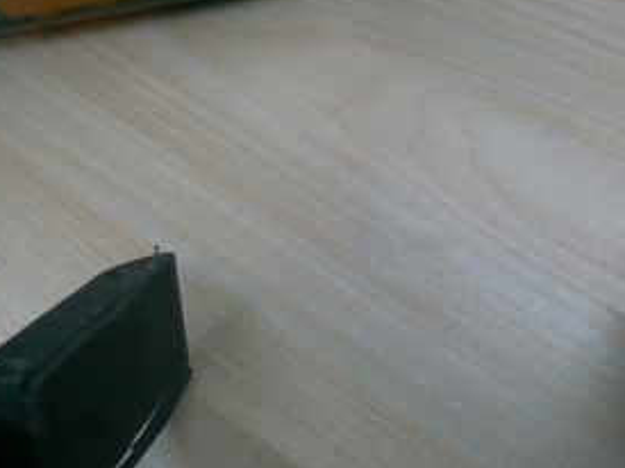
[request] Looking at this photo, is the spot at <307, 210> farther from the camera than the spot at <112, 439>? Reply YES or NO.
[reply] YES.
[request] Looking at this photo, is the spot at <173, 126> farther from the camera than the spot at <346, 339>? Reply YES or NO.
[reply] YES.
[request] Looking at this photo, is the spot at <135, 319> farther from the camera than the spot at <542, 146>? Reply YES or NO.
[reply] NO.
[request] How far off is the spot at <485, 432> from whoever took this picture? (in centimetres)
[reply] Roughly 8.6 cm.
